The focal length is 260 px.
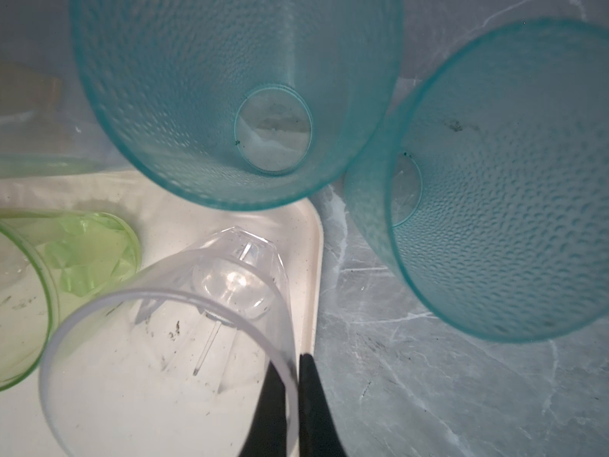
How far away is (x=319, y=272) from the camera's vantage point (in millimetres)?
173

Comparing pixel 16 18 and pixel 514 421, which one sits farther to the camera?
pixel 514 421

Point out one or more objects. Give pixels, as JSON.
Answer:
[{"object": "tall clear plastic tumbler", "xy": [162, 356]}, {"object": "teal dimpled tumbler", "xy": [238, 99]}]

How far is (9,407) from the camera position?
190 millimetres

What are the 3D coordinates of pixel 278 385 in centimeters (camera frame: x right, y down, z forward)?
(-0.8, 4.4, 7.8)

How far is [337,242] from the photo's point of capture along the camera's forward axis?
0.186 m

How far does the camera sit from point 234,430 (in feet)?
0.385

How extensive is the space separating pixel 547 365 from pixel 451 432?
8.9 cm

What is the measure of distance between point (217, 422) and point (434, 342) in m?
0.161

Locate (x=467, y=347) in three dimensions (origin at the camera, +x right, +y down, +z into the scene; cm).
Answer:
(12.5, 8.5, 20.3)

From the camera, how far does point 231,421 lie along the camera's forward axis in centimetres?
12.0

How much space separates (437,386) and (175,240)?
22.3 cm

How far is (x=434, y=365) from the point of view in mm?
204

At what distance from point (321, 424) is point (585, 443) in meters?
0.296

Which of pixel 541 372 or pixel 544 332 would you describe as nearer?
pixel 544 332

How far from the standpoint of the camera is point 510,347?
0.671 ft

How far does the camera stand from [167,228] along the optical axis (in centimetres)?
17.4

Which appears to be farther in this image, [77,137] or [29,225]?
[77,137]
